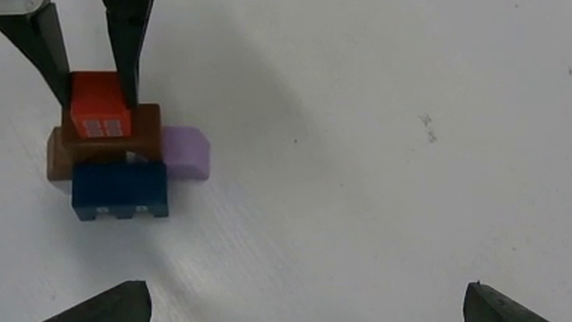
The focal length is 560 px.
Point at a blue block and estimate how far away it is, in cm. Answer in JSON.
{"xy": [119, 189], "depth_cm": 36.1}
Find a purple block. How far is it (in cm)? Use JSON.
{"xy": [186, 146], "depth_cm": 38.5}
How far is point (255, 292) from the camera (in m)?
0.39
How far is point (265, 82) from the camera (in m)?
0.44
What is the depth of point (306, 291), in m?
0.40
